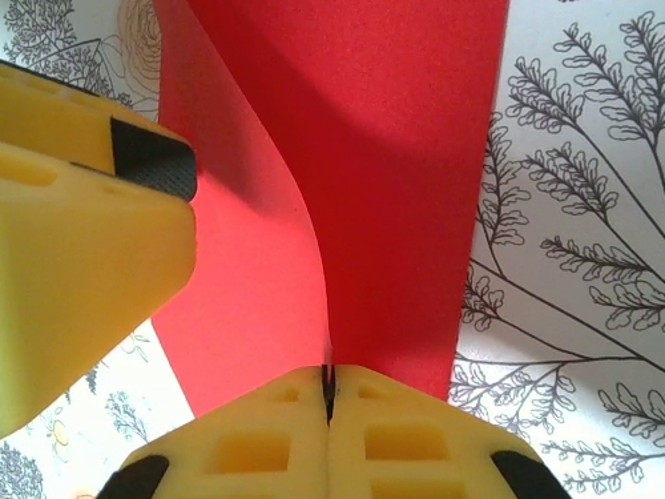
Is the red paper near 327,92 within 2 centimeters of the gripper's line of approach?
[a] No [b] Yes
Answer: a
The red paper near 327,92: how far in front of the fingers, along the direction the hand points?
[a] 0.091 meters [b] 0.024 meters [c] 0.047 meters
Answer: c
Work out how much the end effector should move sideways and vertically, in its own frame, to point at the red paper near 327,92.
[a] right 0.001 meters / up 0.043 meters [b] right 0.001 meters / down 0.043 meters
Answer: a
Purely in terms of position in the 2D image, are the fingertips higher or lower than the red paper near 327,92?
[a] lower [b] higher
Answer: a
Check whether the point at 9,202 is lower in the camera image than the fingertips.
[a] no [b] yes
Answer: a
